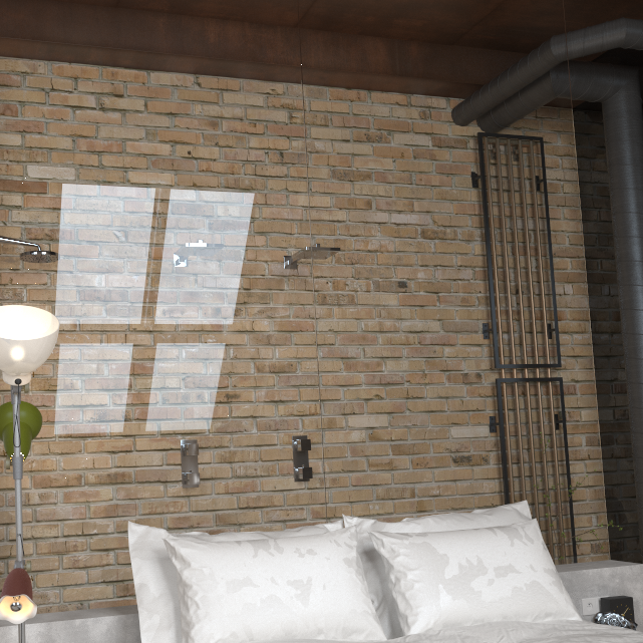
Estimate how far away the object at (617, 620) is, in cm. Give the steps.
Edge pixels: (592, 617), (636, 624)
Actual size ≈ 17.7 cm
Size in the image = √((636 − 592)² + (624 − 617)²) = 45 px
Focal length ≈ 890 px
Distance from the camera = focal length × actual size ÷ size in the image = 890 × 17.7 ÷ 45 = 350.1 cm
